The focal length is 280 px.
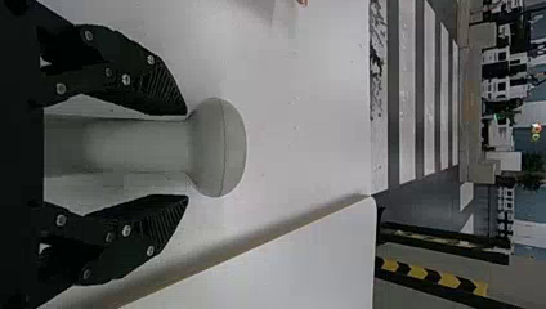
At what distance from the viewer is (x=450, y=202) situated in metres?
4.803

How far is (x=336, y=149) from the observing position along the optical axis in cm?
40.2

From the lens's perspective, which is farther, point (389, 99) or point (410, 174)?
point (410, 174)

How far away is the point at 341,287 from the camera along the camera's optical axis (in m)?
0.388

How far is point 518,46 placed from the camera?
7428 mm

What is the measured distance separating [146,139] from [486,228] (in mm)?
11999

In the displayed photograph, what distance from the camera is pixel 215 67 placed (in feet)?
0.808

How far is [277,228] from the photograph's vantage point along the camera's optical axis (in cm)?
30.9

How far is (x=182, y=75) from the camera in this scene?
0.223m

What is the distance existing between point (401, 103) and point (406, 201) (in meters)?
1.059

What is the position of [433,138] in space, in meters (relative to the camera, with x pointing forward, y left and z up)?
(3.873, -2.170, 0.207)

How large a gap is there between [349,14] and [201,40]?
292mm

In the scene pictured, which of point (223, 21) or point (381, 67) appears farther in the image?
point (381, 67)

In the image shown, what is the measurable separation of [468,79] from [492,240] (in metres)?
4.978

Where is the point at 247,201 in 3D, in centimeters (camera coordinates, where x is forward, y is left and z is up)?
(27.6, 2.9, -4.8)

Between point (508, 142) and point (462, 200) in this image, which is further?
point (508, 142)

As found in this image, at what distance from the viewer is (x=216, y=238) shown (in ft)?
0.818
